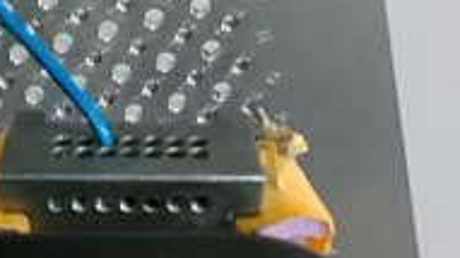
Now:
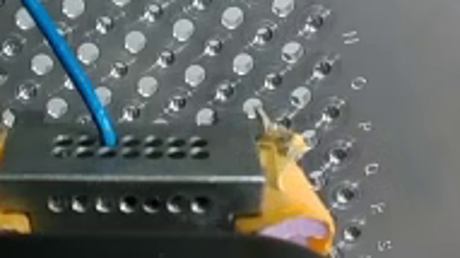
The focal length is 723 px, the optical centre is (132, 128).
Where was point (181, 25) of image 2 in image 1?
[106, 26]
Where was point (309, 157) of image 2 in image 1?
hidden
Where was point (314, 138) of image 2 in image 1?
hidden
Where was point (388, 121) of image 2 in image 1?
[308, 110]
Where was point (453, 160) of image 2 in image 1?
[370, 145]
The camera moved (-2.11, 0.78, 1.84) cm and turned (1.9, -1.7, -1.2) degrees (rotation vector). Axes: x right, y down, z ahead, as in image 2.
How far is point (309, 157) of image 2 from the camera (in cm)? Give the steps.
In image 1: hidden, so can't triangulate
Depth by eye ≈ 34.4 cm
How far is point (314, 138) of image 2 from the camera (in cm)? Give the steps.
In image 1: hidden, so can't triangulate
Depth by eye ≈ 34.0 cm
